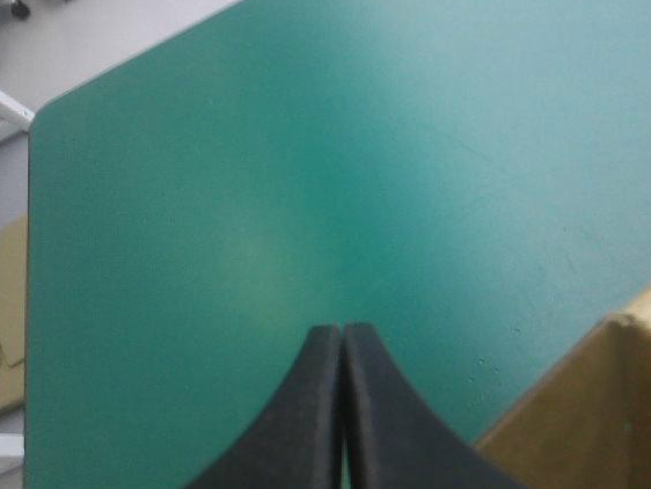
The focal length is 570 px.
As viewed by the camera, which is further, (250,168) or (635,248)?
(250,168)

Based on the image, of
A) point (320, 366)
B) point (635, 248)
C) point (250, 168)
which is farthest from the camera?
point (250, 168)

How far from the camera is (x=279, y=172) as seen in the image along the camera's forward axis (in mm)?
457

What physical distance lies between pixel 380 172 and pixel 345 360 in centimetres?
33.1

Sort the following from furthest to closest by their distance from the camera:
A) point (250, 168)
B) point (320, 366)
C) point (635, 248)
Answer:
point (250, 168), point (635, 248), point (320, 366)

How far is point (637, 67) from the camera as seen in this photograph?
37.1 centimetres

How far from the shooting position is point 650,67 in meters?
0.37

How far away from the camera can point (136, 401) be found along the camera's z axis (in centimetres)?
43.9

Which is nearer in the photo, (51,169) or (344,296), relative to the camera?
(344,296)

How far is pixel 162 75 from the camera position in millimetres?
551

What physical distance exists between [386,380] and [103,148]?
516mm

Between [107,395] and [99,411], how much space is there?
1.3cm

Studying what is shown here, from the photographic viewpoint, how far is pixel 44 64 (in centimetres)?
219.3

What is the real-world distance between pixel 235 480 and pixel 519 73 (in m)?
0.40

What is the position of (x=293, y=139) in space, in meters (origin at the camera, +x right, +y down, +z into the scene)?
(-0.026, -0.086, 0.463)

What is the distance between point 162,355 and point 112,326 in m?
0.06

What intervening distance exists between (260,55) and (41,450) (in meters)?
0.37

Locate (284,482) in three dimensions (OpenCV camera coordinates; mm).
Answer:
(-5, 27, 67)

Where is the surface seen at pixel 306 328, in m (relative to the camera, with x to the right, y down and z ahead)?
(-0.013, 0.059, 0.404)

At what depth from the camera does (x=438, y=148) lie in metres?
0.41

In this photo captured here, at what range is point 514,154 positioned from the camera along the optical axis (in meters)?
0.39

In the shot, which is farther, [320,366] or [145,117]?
[145,117]

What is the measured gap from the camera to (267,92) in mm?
492
